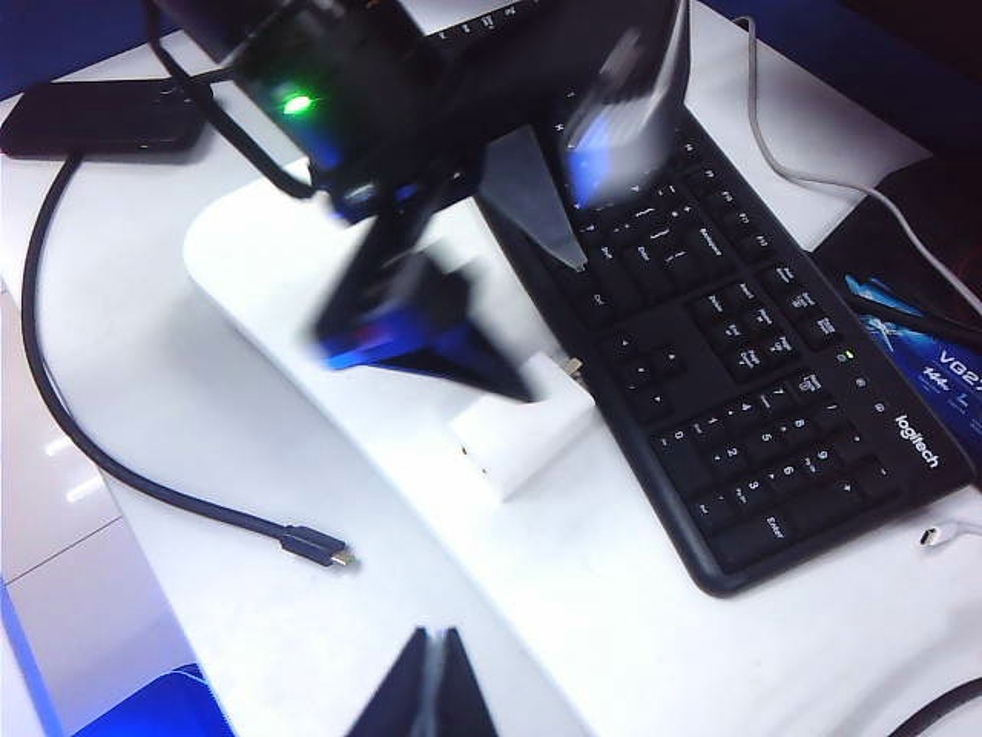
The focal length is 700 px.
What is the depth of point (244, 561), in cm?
37.9
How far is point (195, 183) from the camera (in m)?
0.538
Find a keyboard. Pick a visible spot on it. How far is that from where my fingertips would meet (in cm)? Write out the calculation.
Where the fingertips would meet: at (434, 638), depth ≈ 9.6 cm
Keyboard: at (775, 438), depth ≈ 35.6 cm
Ahead = object depth − fingertip depth = 35.6 − 9.6 = 26.0 cm
Right of the fingertips ≈ 14.9 cm
Down from the fingertips ≈ 0.0 cm
Total distance = √(ahead² + right² + down²) = √(26.0² + 14.9² + 0.0²) = 30.0 cm
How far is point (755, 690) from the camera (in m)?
0.320
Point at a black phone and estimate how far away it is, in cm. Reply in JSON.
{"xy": [120, 115], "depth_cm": 55.3}
